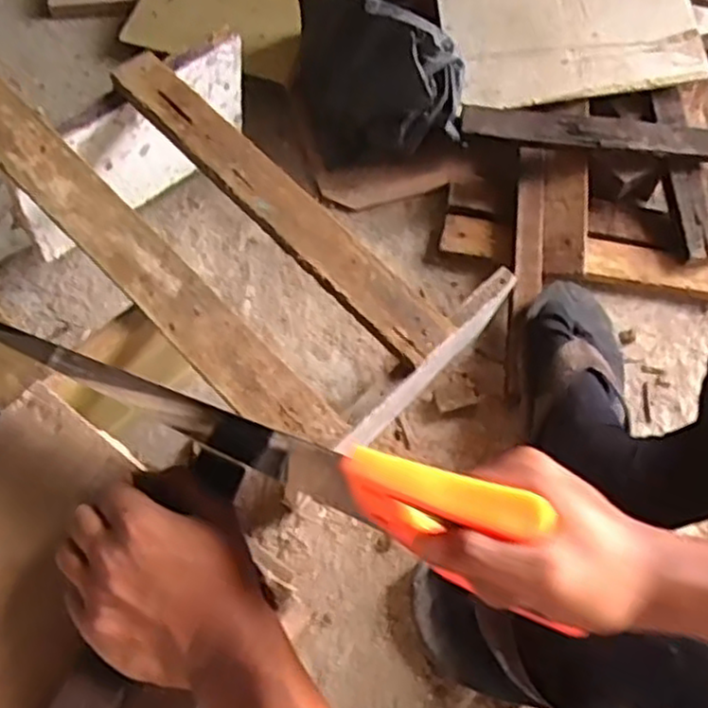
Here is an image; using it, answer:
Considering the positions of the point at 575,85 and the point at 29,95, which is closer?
the point at 575,85

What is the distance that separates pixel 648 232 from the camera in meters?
0.774

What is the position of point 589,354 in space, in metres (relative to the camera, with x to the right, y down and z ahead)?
(0.210, 0.000, 0.656)

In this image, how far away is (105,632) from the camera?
38.0 cm

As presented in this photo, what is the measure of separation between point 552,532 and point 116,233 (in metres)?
0.403

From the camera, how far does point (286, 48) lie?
32.58 inches

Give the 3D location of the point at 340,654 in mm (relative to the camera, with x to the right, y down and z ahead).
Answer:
(-12, 256, 624)

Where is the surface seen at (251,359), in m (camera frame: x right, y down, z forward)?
(-0.075, 0.004, 0.537)

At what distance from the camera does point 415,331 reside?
0.565 m

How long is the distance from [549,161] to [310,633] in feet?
1.727

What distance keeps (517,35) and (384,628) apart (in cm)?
63.1

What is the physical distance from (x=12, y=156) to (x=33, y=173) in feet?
0.076

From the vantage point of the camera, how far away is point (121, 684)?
0.388 metres

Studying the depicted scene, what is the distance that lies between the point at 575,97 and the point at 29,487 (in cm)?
66.3

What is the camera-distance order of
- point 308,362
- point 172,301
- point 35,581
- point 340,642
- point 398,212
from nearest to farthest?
point 35,581
point 172,301
point 340,642
point 308,362
point 398,212

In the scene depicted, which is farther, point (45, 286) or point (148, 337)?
point (45, 286)

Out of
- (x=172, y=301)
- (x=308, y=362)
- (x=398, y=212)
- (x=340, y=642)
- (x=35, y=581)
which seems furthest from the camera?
(x=398, y=212)

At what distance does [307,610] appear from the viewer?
638 mm

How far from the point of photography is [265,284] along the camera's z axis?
779 millimetres

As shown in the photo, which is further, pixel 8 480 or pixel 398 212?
pixel 398 212

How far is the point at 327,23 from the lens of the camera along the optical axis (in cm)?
79.5

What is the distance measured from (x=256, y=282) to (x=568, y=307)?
31.9 cm

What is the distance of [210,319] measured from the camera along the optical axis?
0.548m
